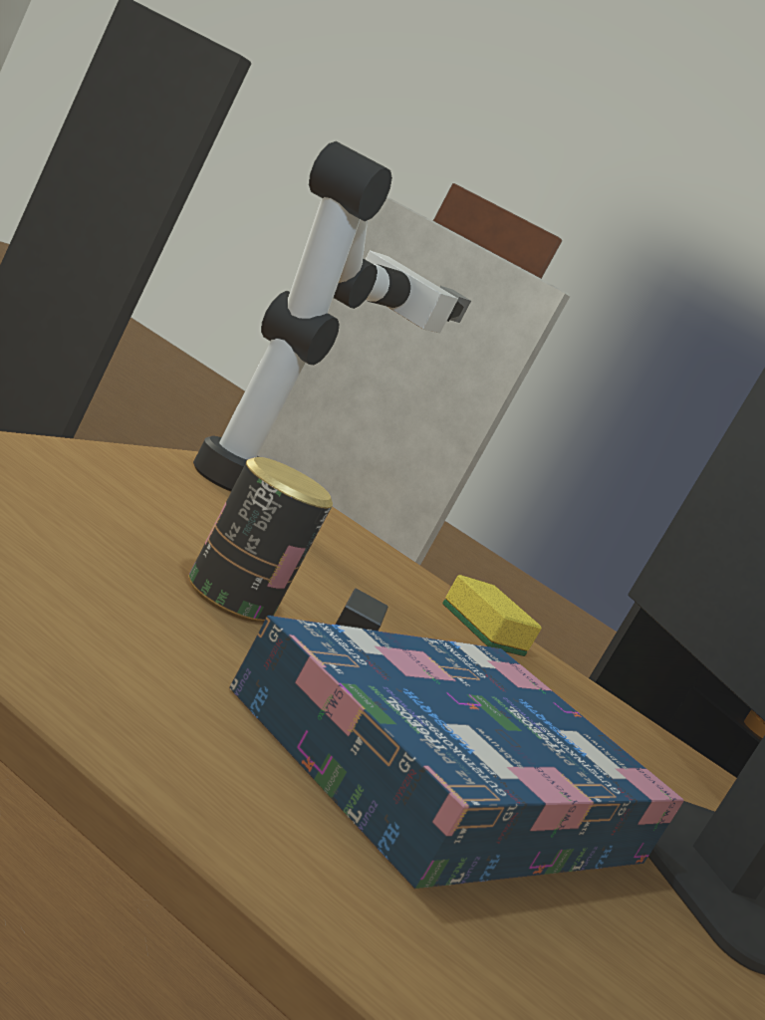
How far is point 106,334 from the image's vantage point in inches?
117.92

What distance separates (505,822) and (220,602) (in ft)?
1.01

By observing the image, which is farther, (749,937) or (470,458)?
(470,458)

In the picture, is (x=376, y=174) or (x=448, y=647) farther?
(x=376, y=174)

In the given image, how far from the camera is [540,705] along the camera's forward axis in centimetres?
89.9

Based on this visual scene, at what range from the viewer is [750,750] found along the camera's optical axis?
2.56 m

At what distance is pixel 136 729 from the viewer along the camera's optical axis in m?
0.69

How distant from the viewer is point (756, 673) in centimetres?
97.8

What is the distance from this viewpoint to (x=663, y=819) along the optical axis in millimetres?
859

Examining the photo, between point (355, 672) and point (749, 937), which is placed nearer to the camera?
point (355, 672)

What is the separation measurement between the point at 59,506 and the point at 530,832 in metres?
0.45

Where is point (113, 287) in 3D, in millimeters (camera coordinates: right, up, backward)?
(-666, 550, -2988)

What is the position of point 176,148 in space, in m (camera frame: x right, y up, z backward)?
(-0.495, 0.869, -2.913)

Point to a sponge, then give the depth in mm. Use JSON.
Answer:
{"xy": [491, 616], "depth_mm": 1197}

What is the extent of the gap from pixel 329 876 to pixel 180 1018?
4.082 feet

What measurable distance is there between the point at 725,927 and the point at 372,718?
0.30 meters

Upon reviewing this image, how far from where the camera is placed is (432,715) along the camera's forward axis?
0.77 metres

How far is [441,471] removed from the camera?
10.163ft
